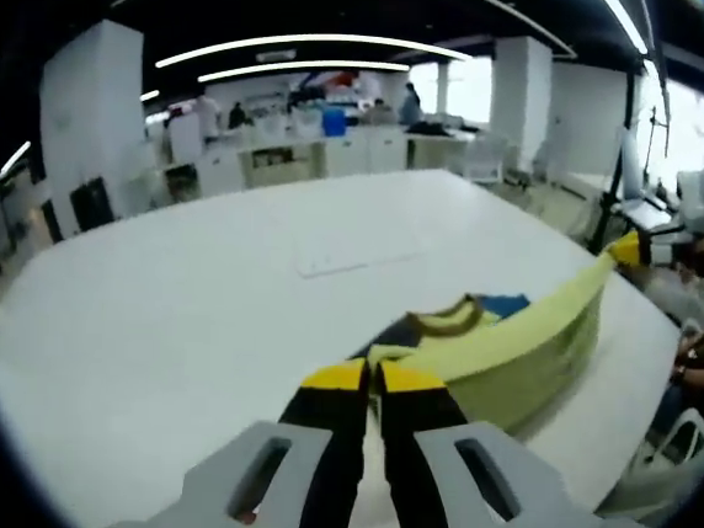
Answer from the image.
Prompt: depth of the spot at (197, 74)
Response: The spot at (197, 74) sits about 13.0 feet away.

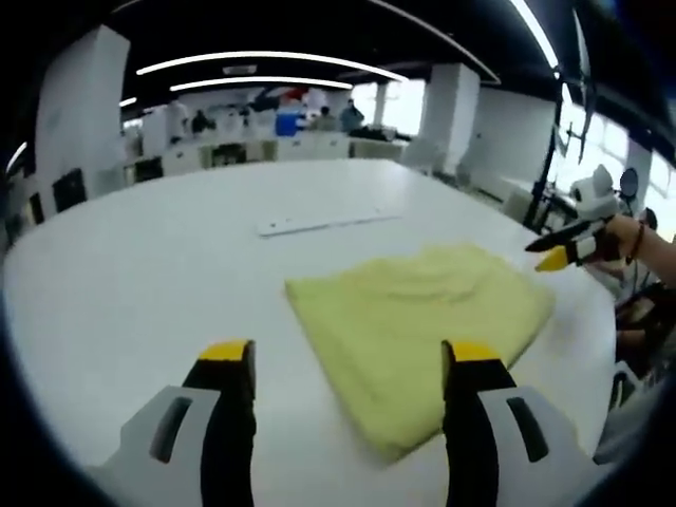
Prompt: depth of the spot at (281, 164)
Response: The spot at (281, 164) sits about 2.7 feet away.

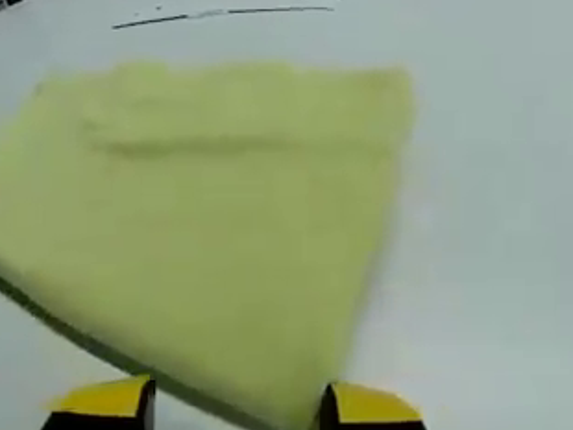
Prompt: depth of the spot at (104, 34)
Response: The spot at (104, 34) sits about 1.4 feet away.

